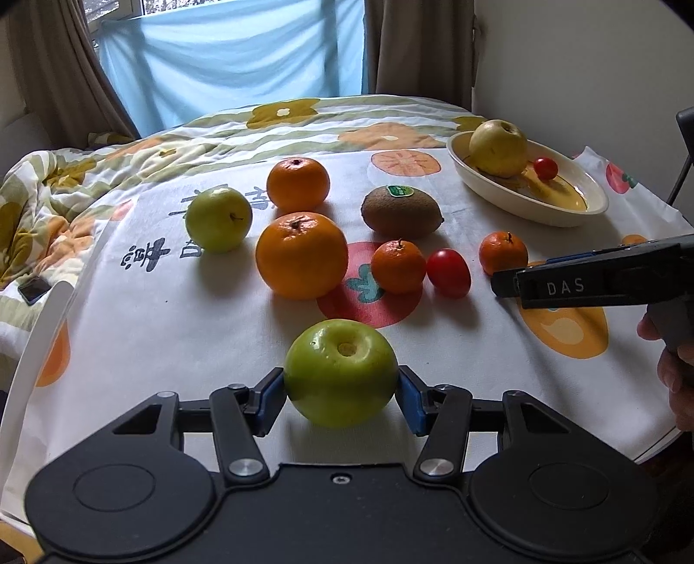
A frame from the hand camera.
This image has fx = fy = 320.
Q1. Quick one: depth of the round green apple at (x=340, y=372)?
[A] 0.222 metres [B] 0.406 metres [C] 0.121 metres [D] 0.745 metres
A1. [C]

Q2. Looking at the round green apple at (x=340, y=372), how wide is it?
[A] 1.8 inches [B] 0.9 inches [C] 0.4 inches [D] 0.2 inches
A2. [A]

